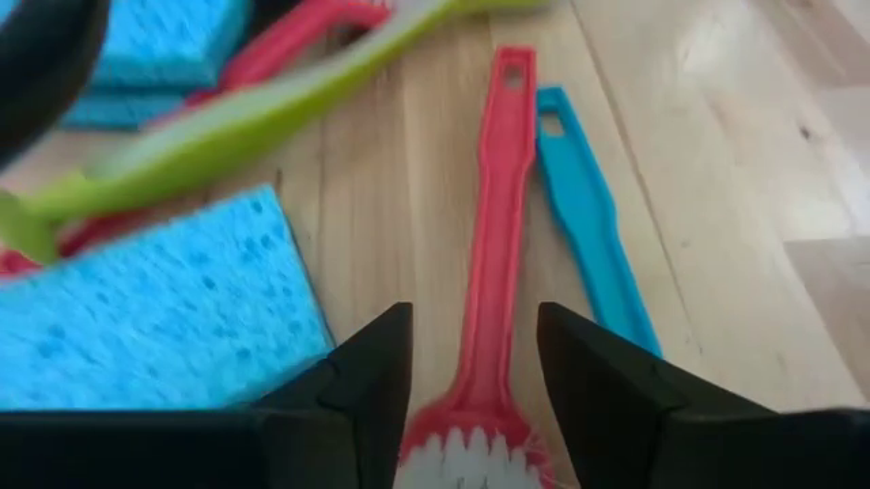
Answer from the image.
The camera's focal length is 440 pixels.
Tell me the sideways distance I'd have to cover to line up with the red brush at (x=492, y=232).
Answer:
right: 0.8 cm
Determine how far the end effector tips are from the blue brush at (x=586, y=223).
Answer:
6.6 cm
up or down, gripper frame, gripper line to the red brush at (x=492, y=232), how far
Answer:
up: 1.1 cm
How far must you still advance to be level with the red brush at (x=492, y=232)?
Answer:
4.2 cm
